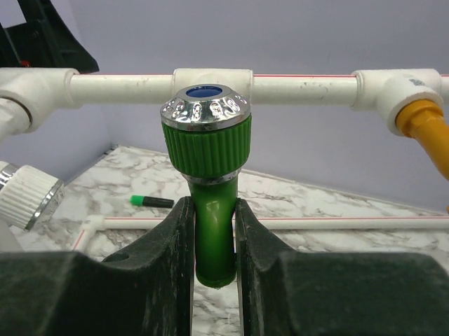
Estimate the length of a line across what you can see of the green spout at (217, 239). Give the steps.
True size ≈ 4.6 cm
Edge pixels: (213, 185), (221, 286)
Apparent size = √((221 - 213)² + (286 - 185)²) = 101 px
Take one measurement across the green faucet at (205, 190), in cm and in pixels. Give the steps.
True size ≈ 8.7 cm
Edge pixels: (205, 85), (205, 285)
Apparent size = 285 - 85 = 200 px
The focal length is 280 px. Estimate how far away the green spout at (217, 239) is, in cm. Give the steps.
Distance = focal length × true size / apparent size = 280 × 4.6 / 101 = 12.8 cm
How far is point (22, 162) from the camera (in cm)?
67.0
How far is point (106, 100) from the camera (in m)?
0.222
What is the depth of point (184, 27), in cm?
63.2
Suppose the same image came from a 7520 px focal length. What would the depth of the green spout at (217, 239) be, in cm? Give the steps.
Distance = focal length × true size / apparent size = 7520 × 4.6 / 101 = 342.5 cm
